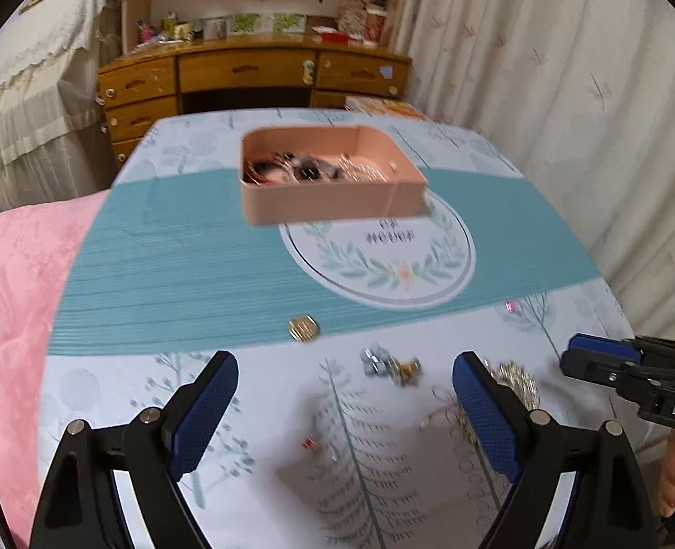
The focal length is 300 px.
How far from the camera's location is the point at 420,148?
431mm

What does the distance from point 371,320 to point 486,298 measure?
11.7cm

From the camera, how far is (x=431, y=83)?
844mm

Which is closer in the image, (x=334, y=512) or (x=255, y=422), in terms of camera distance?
(x=334, y=512)

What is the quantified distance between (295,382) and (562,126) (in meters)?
0.603

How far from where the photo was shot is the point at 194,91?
812mm

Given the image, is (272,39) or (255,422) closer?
(255,422)

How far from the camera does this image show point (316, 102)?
95.2 cm

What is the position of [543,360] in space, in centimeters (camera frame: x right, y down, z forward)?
(18.9, 7.9, 21.4)

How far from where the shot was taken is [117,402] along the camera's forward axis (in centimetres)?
14.7

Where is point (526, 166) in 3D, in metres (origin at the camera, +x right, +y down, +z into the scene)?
(0.394, -0.226, 0.494)

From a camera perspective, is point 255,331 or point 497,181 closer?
point 255,331

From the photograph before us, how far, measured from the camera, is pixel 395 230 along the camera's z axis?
29.0 centimetres

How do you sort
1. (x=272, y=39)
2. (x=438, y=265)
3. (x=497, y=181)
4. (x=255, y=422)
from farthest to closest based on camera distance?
(x=272, y=39)
(x=497, y=181)
(x=438, y=265)
(x=255, y=422)

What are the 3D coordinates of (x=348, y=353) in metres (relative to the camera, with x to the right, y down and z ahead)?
(0.007, 0.055, 0.201)

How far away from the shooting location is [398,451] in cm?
16.0

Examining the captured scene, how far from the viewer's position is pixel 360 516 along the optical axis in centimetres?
13.1

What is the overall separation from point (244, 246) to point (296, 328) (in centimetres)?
9.4

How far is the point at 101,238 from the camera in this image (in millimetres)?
232

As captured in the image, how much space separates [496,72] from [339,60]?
0.551 metres

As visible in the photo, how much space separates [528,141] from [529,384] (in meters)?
0.587

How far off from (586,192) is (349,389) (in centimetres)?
54.6

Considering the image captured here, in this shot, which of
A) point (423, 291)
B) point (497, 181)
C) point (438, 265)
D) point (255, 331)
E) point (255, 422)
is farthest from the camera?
point (497, 181)
